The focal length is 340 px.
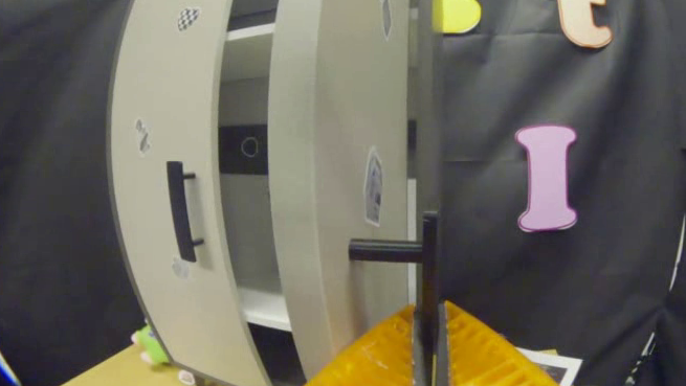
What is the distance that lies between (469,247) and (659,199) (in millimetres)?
622

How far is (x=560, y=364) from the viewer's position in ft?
1.682

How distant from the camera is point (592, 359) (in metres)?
0.794

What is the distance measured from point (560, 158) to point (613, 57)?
1.335 feet

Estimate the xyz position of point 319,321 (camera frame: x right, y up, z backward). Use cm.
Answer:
(-1.0, -5.1, -11.0)

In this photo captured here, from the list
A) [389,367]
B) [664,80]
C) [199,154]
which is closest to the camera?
[389,367]

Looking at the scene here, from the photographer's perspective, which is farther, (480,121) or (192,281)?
(480,121)

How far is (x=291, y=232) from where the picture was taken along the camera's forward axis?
10.6cm

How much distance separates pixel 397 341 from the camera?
10.8 centimetres

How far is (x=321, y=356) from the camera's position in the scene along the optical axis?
114mm

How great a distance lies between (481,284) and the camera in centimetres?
86.9

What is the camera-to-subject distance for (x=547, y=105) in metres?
0.755

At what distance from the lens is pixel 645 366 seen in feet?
2.339

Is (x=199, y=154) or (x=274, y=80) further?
(x=199, y=154)

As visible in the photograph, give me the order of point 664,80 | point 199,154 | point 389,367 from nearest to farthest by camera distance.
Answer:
point 389,367, point 199,154, point 664,80

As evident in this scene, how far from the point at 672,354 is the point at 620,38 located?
1204mm

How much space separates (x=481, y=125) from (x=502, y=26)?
0.346 meters

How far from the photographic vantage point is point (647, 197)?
0.681 m

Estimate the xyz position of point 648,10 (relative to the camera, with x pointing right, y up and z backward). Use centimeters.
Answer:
(93.7, 68.3, -58.2)

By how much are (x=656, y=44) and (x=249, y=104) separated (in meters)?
1.221

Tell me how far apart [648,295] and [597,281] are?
0.761ft

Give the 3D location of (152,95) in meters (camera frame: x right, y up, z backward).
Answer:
(-0.305, 0.158, -0.440)

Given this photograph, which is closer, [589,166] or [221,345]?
[221,345]
